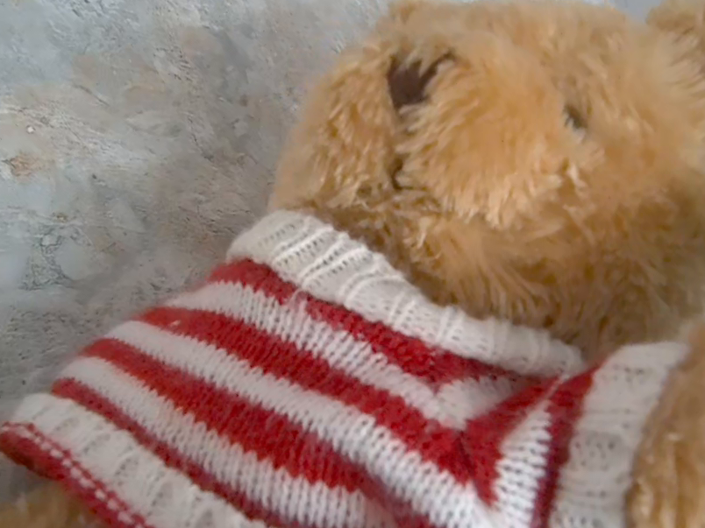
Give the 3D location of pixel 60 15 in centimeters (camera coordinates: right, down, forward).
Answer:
(-10.1, -8.0, 20.9)

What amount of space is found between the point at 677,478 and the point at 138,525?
9.0cm

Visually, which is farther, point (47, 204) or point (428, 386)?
point (47, 204)

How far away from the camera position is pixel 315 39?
287mm

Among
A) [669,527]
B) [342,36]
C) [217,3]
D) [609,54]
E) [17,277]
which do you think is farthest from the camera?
[342,36]

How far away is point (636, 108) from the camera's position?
5.01 inches

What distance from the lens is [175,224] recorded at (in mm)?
212

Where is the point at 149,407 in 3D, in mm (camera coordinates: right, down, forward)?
(-42, 28, 118)

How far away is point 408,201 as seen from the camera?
12.5 cm

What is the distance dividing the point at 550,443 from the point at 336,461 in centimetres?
3.5

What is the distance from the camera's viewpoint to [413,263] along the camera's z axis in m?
0.124

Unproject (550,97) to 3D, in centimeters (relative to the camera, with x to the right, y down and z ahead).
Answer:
(4.1, -3.1, 12.5)

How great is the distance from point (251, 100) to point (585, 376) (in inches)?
7.52

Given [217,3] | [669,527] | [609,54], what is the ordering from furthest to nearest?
[217,3] → [609,54] → [669,527]

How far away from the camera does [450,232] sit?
123 millimetres

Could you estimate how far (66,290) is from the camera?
0.182m

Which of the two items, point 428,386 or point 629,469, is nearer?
point 629,469

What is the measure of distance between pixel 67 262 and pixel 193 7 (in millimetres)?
118

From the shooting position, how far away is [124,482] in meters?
0.110

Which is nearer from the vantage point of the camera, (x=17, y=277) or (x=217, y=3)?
(x=17, y=277)

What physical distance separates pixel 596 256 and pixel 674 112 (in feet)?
0.112

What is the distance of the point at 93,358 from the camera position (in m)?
0.138

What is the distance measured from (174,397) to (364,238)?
5.0cm
